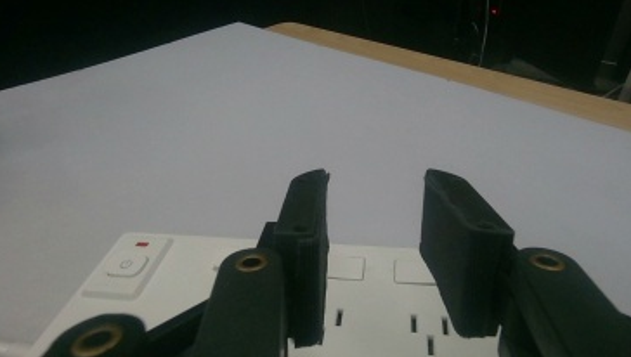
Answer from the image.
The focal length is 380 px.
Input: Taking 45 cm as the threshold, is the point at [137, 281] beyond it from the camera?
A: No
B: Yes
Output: A
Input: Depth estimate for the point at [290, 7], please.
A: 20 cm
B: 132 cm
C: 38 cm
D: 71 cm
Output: B
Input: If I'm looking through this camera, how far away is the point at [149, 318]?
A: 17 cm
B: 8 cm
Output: A
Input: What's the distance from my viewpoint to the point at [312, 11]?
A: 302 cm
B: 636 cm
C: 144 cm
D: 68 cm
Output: C
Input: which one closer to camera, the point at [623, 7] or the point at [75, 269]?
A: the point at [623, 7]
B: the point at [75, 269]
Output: B
